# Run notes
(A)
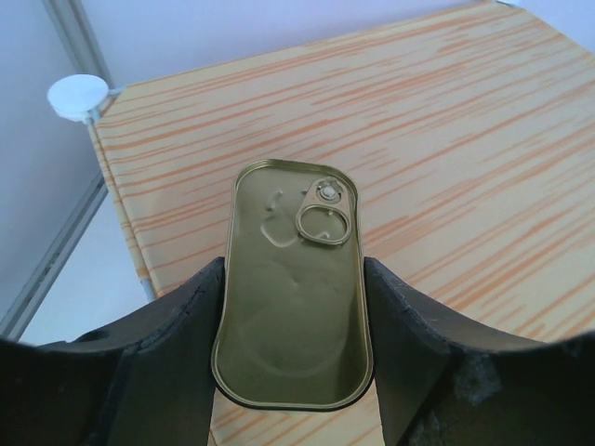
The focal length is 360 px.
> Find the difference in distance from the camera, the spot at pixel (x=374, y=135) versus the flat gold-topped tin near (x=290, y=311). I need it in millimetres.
~115 mm
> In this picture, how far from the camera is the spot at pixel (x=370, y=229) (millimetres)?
~203 mm
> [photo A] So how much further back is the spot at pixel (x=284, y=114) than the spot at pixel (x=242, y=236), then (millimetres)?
~106 mm
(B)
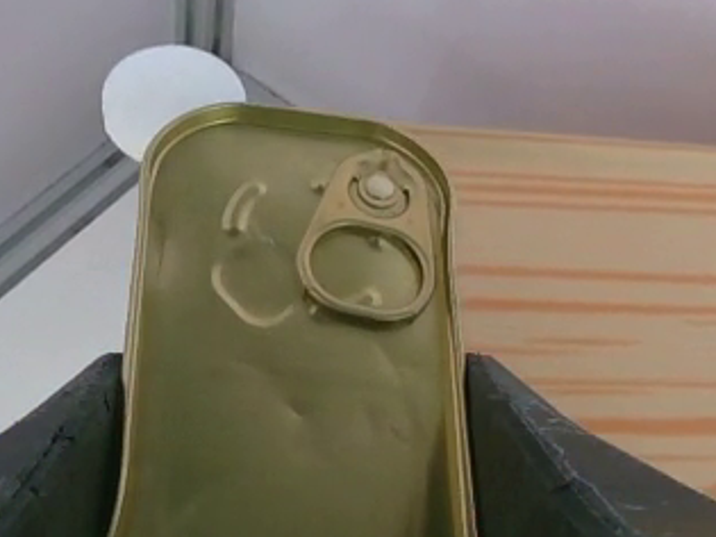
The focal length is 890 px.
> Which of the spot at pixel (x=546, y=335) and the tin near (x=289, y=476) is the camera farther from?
The spot at pixel (x=546, y=335)
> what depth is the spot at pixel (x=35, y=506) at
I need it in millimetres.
~91 mm
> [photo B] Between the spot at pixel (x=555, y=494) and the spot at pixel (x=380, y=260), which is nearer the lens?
The spot at pixel (x=555, y=494)
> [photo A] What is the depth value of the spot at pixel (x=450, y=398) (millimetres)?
~63 mm
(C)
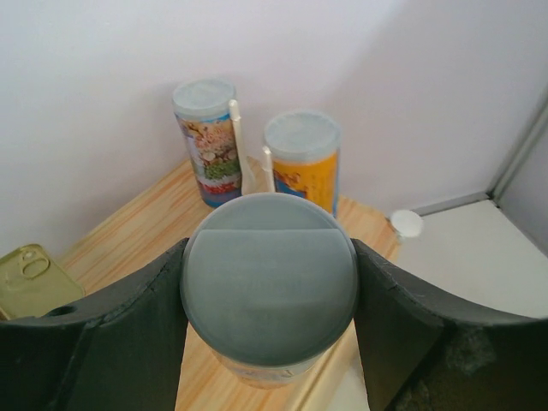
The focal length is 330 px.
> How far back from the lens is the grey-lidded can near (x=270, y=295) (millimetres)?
~113 mm
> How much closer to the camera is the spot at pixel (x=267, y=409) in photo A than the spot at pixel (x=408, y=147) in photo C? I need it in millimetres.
554 mm
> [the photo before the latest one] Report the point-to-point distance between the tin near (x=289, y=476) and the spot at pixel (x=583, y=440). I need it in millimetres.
~45 mm
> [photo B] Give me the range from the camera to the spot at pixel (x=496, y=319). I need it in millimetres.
~209 mm
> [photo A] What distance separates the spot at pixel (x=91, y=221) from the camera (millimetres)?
~533 mm
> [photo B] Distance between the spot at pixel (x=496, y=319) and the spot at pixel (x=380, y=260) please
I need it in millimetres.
~68 mm
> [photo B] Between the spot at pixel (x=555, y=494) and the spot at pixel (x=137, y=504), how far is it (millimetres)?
~59 mm
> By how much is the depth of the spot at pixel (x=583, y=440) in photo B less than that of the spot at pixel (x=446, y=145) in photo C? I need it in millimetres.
586 mm
